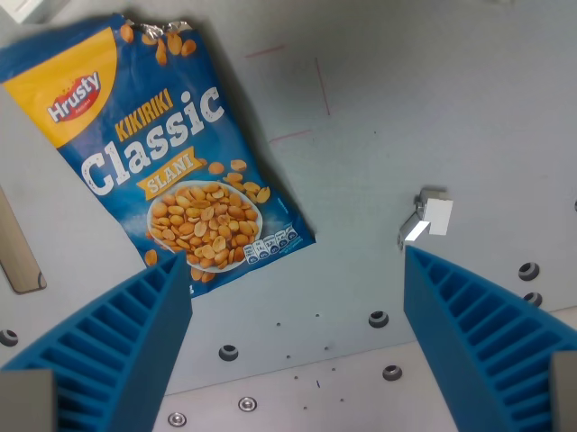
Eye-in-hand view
Operator: Distance from camera: which is greater, the surface at (x=242, y=354) or the surface at (x=239, y=142)?
Robot: the surface at (x=242, y=354)
Operator: Distance from camera: which is greater, the surface at (x=153, y=119) or the surface at (x=410, y=377)?
Robot: the surface at (x=410, y=377)
Operator: Distance from camera: which is greater, the surface at (x=412, y=357) or the surface at (x=71, y=118)?
Robot: the surface at (x=412, y=357)
Operator: How far does the surface at (x=412, y=357) sit from the surface at (x=153, y=119)?
Robot: 30.3 cm
